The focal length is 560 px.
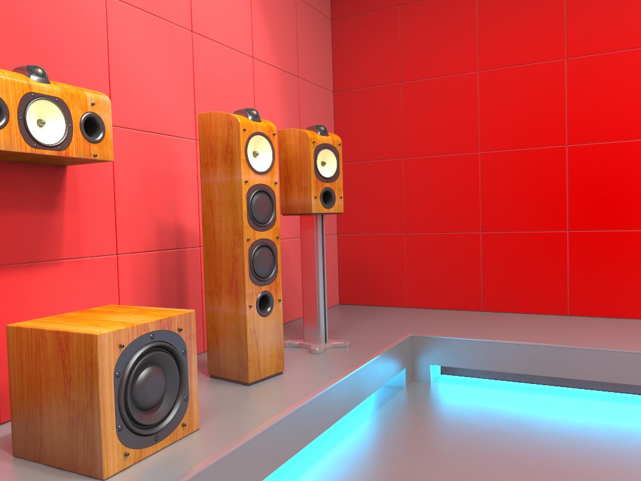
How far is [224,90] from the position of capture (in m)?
2.79

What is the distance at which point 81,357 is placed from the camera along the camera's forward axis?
1.36m

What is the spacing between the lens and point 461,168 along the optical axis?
352cm

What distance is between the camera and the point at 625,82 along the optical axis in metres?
3.08

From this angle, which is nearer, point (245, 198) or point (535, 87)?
point (245, 198)

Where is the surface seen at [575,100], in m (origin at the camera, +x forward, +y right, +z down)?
(3.20, 1.47, -0.81)

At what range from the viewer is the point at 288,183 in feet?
8.62

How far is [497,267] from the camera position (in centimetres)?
345

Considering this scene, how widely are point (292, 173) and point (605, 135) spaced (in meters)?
1.85

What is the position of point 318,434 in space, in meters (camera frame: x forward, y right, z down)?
(1.96, -0.01, 0.68)

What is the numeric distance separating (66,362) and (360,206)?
2.68 metres

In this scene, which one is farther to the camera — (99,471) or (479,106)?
(479,106)

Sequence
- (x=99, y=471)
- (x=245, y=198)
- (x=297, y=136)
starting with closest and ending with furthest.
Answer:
(x=99, y=471), (x=245, y=198), (x=297, y=136)

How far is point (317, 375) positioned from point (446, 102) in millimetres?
2117

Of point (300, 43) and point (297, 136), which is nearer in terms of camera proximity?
point (297, 136)

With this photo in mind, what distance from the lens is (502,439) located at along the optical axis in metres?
2.14

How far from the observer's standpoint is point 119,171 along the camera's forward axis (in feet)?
7.16

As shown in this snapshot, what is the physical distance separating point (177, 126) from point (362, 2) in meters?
1.93

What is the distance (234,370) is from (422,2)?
2.69 m

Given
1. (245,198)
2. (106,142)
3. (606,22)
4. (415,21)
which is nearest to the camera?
(106,142)

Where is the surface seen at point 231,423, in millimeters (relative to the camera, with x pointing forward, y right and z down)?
(1701, -271, 561)

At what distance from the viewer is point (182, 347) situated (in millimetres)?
1597

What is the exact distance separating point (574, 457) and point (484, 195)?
1835mm
